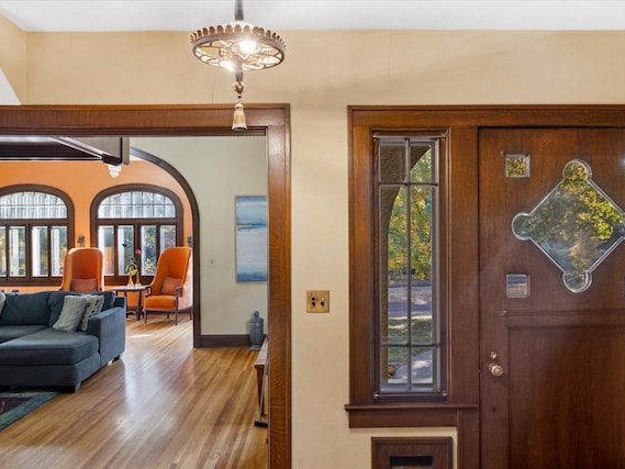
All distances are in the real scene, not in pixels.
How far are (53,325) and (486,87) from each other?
507 cm

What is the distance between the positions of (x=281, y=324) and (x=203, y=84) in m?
1.26

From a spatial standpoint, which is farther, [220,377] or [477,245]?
[220,377]

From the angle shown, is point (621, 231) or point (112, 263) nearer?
point (621, 231)

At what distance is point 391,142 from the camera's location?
7.10 feet

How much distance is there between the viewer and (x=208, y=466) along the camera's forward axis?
285 centimetres

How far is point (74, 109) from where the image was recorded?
2152mm

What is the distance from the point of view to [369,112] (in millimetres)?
2119

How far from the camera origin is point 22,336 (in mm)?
4655

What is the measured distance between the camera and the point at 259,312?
5984 millimetres

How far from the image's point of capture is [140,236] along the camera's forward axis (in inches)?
330

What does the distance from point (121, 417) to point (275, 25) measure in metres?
3.32

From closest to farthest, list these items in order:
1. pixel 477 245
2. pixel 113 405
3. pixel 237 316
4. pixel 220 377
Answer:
pixel 477 245
pixel 113 405
pixel 220 377
pixel 237 316

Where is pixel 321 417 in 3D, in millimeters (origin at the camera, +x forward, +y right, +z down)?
(2127, 44, 911)

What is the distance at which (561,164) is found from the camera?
2.12 metres

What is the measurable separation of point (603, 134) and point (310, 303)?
1692 millimetres

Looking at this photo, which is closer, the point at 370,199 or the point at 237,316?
the point at 370,199

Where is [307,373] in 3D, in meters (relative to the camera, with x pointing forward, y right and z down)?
(2.14, -0.03, 0.70)

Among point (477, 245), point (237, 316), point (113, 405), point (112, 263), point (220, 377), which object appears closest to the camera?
point (477, 245)

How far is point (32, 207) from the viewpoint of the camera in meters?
8.45

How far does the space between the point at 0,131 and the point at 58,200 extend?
7.03 metres

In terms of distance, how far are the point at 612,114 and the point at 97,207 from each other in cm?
842

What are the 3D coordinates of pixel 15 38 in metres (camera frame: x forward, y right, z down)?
(2.09, -1.43, -0.94)
